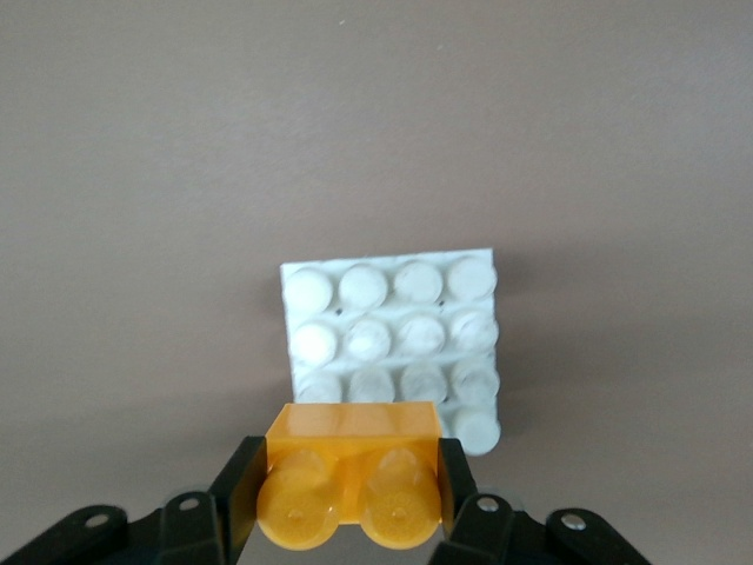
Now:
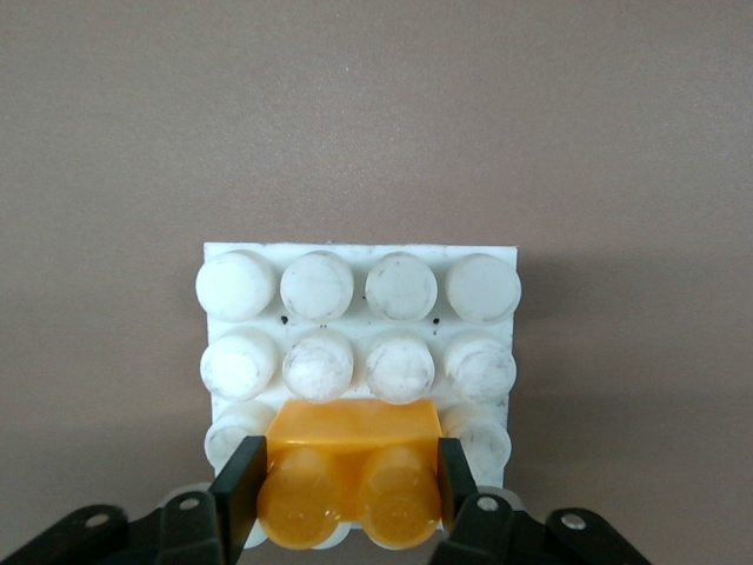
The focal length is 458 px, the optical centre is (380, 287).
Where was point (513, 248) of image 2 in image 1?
[490, 249]
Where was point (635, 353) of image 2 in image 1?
[577, 312]
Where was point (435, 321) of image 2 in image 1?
[442, 303]
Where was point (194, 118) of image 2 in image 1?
[267, 180]
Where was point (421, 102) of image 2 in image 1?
[420, 157]
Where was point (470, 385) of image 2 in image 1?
[468, 343]
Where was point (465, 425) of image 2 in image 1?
[467, 370]
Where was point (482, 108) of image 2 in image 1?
[461, 158]
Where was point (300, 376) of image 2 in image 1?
[357, 347]
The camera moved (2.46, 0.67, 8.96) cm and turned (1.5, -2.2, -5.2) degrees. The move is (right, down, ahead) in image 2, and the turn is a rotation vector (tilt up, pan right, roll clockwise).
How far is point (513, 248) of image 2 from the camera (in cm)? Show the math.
Same point in image 1: (490, 249)
Lens distortion: small
Without the rotation = (490, 249) rotated by (-1.5, 2.2, 5.2) degrees = (511, 272)
Shift in y = 272 - 248 = 24 px
Pixels from centre = 272 - 287 = -15 px
Depth = (focal length * move down - pixels from centre * move ahead) / shift = (458 * 0.67 - (-15) * 8.96) / 24 = (306.86 - (-134.4)) / 24 = 441.26 / 24 = 18.4 cm
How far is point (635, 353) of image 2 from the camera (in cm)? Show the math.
Same point in image 1: (577, 312)
Lens distortion: small
Without the rotation = (577, 312) rotated by (-1.5, 2.2, 5.2) degrees = (595, 344)
Shift in x = 595 - 635 = -40 px
Pixels from centre = 595 - 380 = 215 px
Depth = (focal length * move right - pixels from centre * move ahead) / shift = (458 * 2.46 - 215 * 8.96) / (-40) = (1126.68 - 1926.4) / (-40) = -799.72 / (-40) = 20.0 cm
